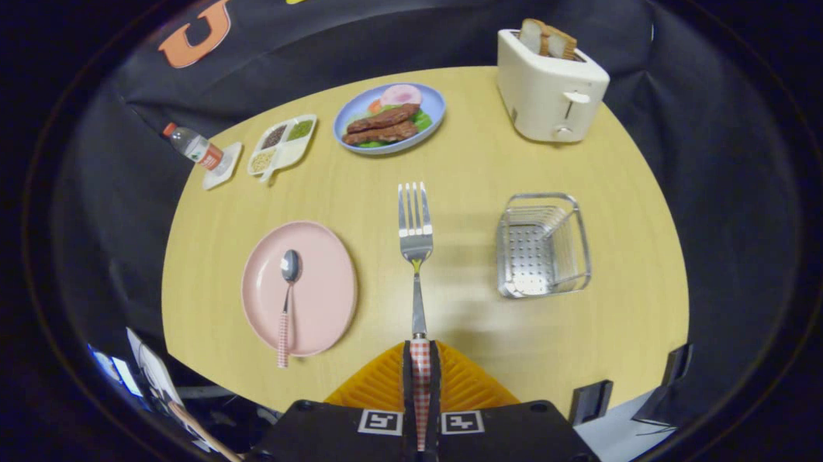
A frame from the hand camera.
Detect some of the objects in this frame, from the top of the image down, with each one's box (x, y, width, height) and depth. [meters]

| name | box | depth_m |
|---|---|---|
| white toaster | [496, 29, 114, 114] | 0.255 |
| blue plate | [333, 82, 113, 73] | 0.399 |
| brown cooked meat | [347, 104, 73, 29] | 0.363 |
| white divided sauce dish | [247, 114, 70, 68] | 0.406 |
| brown cooked meat | [343, 121, 75, 25] | 0.353 |
| metal wire basket | [496, 193, 95, 105] | 0.294 |
| pink plate | [241, 221, 115, 136] | 0.310 |
| silver spoon | [277, 250, 24, 118] | 0.323 |

